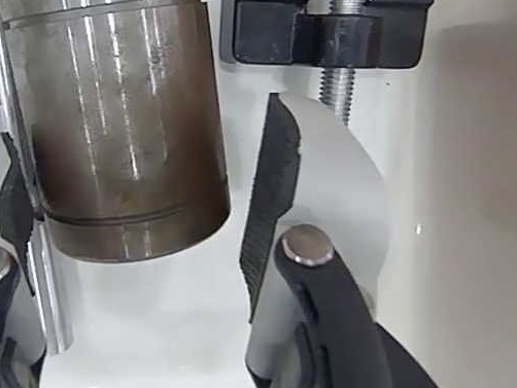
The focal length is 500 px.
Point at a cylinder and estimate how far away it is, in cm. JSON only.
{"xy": [108, 39], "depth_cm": 11.5}
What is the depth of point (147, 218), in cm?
12.5
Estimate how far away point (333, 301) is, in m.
0.079
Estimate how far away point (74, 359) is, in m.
0.182
